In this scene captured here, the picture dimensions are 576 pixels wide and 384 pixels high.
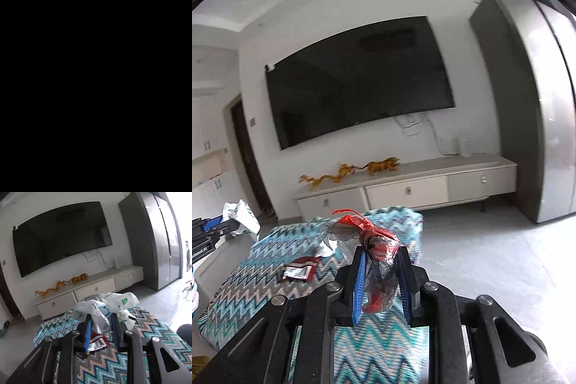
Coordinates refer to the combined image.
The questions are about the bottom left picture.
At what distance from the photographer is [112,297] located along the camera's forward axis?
12.9 centimetres

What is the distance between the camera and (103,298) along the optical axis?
0.130m

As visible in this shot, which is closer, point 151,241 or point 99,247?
point 151,241

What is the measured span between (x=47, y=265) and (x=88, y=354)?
4.344 ft

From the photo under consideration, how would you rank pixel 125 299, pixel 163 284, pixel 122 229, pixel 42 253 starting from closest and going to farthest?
pixel 125 299
pixel 42 253
pixel 163 284
pixel 122 229

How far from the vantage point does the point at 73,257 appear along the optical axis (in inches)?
51.82

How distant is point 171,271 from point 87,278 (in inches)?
58.65

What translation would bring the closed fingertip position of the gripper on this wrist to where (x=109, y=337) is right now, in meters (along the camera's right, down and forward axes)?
(0.044, 0.153, 0.189)

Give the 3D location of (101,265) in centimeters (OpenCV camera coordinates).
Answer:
(9.0, -38.7, 148.4)

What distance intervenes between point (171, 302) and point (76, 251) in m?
1.544

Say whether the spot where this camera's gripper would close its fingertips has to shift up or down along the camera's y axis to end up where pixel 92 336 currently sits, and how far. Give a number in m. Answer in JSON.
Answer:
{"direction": "down", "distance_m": 0.154}

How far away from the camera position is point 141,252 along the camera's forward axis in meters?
1.306

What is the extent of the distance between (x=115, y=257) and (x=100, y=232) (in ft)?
1.690

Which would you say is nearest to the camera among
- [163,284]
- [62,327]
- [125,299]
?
[125,299]

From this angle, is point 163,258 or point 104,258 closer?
point 163,258

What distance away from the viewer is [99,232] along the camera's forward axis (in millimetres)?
1231

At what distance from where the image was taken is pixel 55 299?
3.692 feet

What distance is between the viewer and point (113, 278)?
1288 millimetres

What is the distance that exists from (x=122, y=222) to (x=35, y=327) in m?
2.401

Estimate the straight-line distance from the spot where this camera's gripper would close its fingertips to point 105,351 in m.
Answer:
0.228

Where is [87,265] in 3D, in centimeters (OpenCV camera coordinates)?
(-13.4, -36.4, 142.6)

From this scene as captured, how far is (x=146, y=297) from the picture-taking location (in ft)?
3.937

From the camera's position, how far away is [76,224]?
3.610ft

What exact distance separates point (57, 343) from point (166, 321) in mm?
1063

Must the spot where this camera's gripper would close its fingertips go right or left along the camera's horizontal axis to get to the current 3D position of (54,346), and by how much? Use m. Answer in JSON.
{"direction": "left", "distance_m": 0.048}

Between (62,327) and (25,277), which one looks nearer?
(62,327)

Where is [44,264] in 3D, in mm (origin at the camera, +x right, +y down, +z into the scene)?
(-765, -349, 1167)
